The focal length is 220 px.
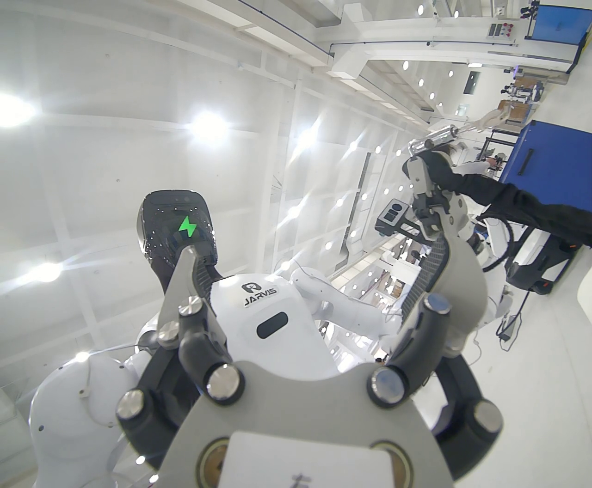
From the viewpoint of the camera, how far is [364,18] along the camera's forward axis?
3807 mm

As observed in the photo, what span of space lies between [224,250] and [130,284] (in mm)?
1681

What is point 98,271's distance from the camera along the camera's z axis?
335.3 cm

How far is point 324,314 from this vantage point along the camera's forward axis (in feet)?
2.06

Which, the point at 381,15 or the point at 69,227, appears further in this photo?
the point at 381,15

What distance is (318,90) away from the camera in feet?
15.45

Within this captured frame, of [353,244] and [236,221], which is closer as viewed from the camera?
[236,221]

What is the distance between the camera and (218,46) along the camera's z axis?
3347 millimetres

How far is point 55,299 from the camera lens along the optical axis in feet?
10.22

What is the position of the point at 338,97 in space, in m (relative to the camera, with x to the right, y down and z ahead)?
(1.068, -3.063, 5.110)

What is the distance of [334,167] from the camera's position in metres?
5.77

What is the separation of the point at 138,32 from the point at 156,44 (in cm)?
23.7

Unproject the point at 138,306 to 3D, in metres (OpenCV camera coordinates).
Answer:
(-2.766, 1.392, 3.894)

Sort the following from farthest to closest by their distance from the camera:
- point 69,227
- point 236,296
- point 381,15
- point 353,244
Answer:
point 353,244, point 381,15, point 69,227, point 236,296

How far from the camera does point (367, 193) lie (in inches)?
275.23

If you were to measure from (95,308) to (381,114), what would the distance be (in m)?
7.89

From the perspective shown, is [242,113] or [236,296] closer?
[236,296]

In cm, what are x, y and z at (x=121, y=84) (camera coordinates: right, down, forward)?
(-224.2, -189.7, 278.6)

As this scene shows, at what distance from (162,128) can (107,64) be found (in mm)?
939

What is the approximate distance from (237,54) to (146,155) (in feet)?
7.19

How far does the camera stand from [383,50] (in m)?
3.75

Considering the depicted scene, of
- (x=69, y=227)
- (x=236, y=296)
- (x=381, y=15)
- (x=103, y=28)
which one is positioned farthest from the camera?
(x=381, y=15)

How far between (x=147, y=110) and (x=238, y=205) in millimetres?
2046
